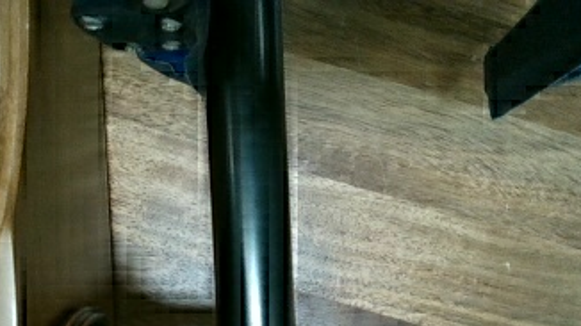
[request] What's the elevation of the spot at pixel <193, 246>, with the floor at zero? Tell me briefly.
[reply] It's 0 inches up.
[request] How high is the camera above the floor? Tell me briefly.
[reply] It's 8 inches up.
